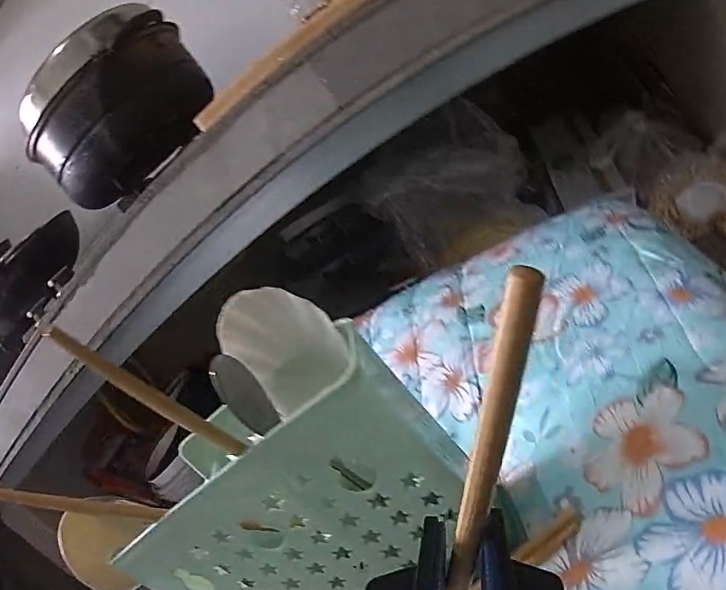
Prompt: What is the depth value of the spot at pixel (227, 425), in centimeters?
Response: About 28.4 centimetres

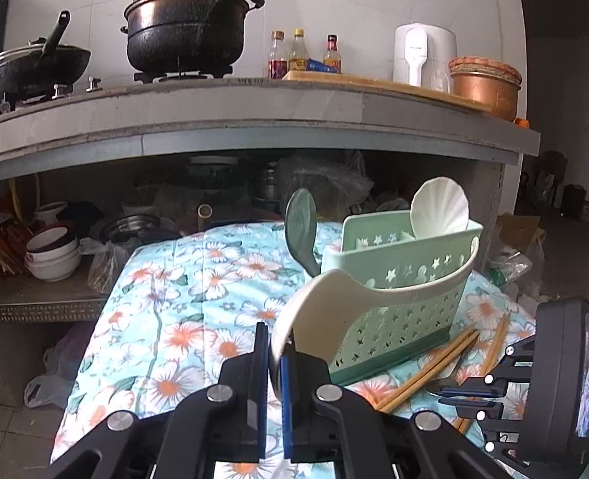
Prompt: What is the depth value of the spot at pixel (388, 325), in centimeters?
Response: About 27.4 centimetres

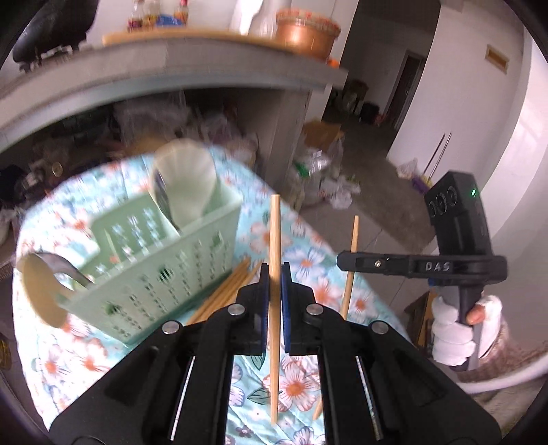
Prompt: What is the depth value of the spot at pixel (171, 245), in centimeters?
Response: About 14.9 centimetres

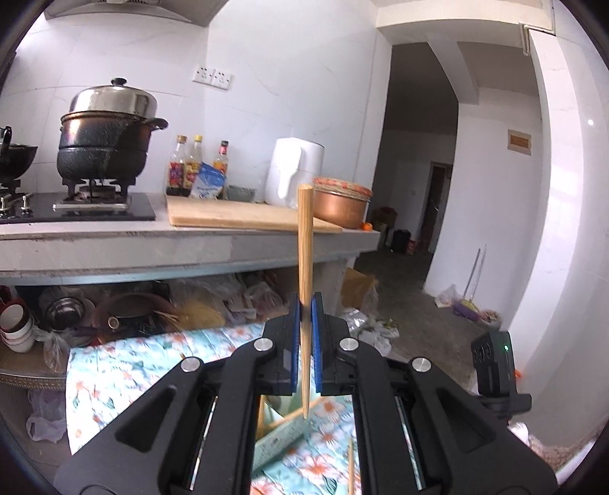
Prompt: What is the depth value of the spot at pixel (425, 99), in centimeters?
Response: About 334.0 centimetres

